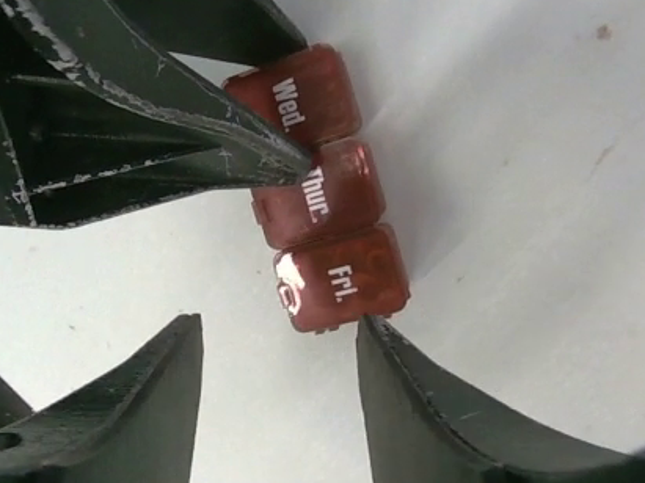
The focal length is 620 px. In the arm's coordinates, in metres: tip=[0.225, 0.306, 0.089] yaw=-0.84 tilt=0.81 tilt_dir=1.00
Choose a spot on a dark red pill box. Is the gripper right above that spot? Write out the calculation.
Dark red pill box: at (344, 279)
Spot straight below the gripper: (322, 290)
Gap right in the image ~ 0.006 m
Gap up in the image ~ 0.004 m
Image right, in the arm's axes = (cos(yaw), sin(yaw)) = (cos(-0.84), sin(-0.84)) = (0.667, -0.745)
Image up, in the arm's axes = (-sin(yaw), cos(yaw)) = (0.745, 0.667)
Move = gap right * image right + gap up * image up = 0.006 * (0.667, -0.745) + 0.004 * (0.745, 0.667) = (0.007, -0.002) m
New position = tip + move = (0.225, 0.306) + (0.007, -0.002) = (0.232, 0.304) m
Length of the move = sqrt(0.007**2 + (-0.002)**2) = 0.007 m
Lined up (within 0.02 m)? 0.007 < 0.02, so yes
